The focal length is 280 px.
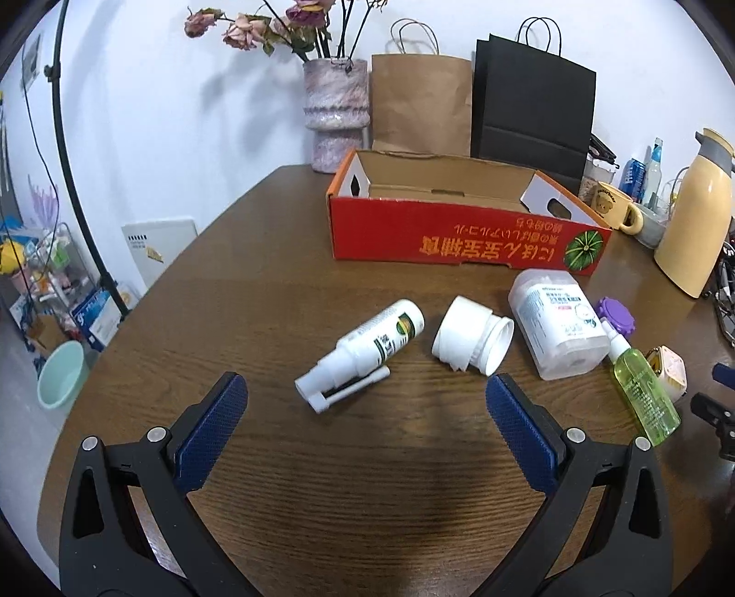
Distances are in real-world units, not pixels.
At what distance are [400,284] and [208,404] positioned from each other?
20.3 cm

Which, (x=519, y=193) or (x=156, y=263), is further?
(x=156, y=263)

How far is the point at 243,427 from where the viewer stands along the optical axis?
14.9 cm

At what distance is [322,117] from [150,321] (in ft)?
1.419

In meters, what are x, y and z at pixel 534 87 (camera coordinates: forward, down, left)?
(0.357, -0.383, -0.318)

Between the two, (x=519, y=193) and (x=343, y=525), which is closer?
(x=343, y=525)

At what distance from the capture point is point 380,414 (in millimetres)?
160

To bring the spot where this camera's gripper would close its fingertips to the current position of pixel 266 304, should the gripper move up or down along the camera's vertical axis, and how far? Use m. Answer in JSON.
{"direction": "up", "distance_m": 0.024}

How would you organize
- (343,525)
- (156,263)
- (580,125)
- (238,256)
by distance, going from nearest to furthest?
(343,525), (238,256), (580,125), (156,263)

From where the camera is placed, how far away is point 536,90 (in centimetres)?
35.8

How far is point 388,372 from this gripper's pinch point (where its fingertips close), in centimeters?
5.4

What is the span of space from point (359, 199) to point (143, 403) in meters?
0.246

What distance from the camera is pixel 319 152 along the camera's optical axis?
0.507 metres

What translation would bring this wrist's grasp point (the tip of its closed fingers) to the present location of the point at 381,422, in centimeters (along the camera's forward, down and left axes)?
(2.6, 4.3, -1.0)

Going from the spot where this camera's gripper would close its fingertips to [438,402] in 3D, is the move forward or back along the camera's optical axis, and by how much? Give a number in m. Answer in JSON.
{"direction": "forward", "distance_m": 0.035}

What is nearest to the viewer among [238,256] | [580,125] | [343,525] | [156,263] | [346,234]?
[343,525]

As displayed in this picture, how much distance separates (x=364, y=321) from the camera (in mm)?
222

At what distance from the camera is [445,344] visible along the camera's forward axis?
0.550 feet

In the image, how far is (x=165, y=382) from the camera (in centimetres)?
16.7

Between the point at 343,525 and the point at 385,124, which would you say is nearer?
the point at 343,525

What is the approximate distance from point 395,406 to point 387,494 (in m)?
0.057

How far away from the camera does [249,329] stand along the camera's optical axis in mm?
213

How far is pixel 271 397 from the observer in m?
0.167

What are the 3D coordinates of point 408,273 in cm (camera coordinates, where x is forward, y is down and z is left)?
(27.1, -1.8, -4.2)

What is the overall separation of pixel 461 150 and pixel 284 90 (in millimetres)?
416

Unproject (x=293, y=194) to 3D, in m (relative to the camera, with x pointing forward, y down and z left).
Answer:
(0.441, -0.161, 0.120)

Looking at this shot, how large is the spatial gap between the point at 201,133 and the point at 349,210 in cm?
63.4
